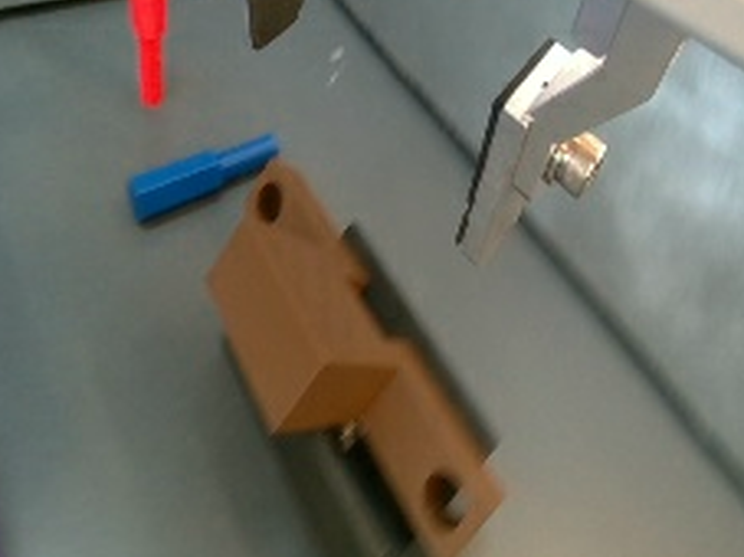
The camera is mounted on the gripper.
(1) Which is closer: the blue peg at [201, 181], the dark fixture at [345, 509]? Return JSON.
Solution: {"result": "dark fixture"}
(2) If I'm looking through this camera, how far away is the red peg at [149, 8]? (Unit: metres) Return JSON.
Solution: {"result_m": 0.330}
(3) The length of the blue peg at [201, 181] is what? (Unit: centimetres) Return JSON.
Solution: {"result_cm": 10.0}
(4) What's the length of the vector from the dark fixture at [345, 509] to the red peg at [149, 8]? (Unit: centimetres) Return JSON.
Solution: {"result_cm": 25.9}
